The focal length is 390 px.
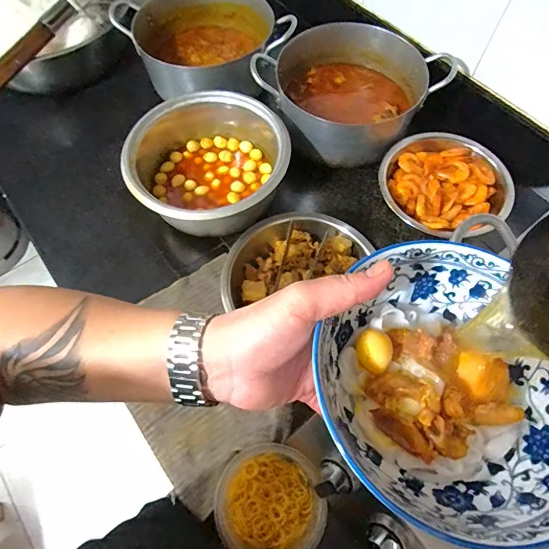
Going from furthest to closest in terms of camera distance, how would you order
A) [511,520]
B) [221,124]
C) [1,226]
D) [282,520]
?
[1,226], [221,124], [282,520], [511,520]

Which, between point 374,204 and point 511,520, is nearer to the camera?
point 511,520

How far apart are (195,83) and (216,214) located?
0.37 meters

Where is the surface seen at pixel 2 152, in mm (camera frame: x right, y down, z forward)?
(-590, -264, 851)

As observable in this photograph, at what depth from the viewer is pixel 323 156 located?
74.7cm

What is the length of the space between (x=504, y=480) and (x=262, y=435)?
36.3 cm

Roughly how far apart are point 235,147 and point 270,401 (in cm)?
61.5

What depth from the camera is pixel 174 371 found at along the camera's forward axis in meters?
0.24

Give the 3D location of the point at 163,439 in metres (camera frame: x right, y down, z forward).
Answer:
(-0.158, 0.236, 0.560)

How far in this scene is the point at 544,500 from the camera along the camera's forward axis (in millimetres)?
212

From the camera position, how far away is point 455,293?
0.29m

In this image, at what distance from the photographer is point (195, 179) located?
2.443 feet

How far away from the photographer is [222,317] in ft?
0.80

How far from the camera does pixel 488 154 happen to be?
2.161 ft

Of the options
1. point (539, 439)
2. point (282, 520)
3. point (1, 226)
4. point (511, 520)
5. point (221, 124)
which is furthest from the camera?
point (1, 226)

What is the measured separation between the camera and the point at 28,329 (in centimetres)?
25.5

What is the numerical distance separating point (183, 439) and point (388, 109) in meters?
0.70

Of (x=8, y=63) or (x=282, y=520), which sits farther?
(x=8, y=63)

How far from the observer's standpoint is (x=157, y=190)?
731mm

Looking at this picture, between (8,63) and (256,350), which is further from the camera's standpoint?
(8,63)

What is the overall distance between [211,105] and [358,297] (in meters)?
0.63

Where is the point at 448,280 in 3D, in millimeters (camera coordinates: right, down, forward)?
(126, 5, 284)

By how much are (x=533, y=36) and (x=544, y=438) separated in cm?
68.5
